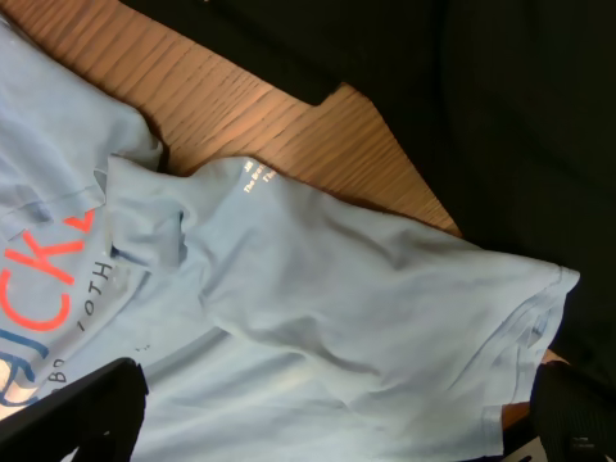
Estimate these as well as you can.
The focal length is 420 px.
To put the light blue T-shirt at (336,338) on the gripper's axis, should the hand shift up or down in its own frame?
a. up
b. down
b
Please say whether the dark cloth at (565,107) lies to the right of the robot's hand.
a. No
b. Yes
b
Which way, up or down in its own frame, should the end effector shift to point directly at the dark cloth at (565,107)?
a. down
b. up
b
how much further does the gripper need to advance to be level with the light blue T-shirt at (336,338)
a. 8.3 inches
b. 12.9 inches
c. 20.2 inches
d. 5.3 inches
a
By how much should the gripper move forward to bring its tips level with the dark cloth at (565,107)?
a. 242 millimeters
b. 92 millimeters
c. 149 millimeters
a
